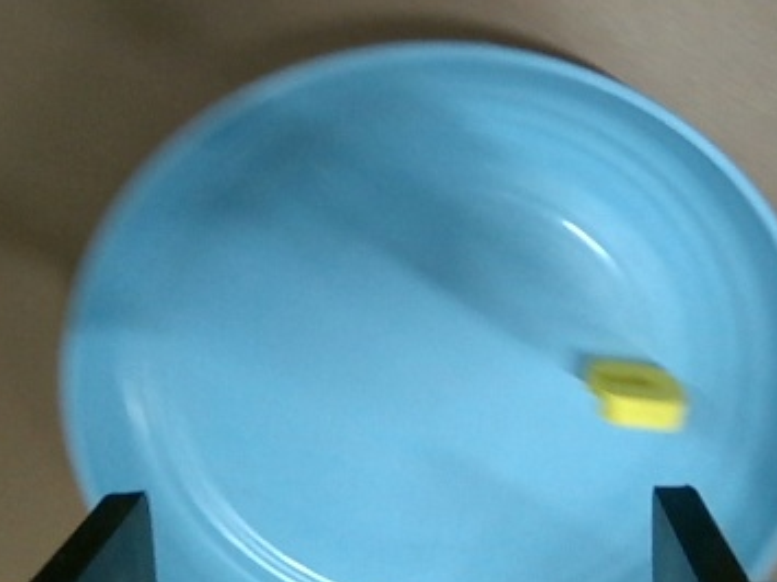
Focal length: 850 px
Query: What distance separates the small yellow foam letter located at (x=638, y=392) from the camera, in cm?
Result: About 22.1 centimetres from the camera.
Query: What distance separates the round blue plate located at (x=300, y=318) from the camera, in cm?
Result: About 23.1 centimetres from the camera.
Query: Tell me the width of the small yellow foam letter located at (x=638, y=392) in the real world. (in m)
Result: Close to 0.024 metres.
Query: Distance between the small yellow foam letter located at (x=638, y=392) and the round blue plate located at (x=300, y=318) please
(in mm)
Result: That's roughly 92 millimetres.
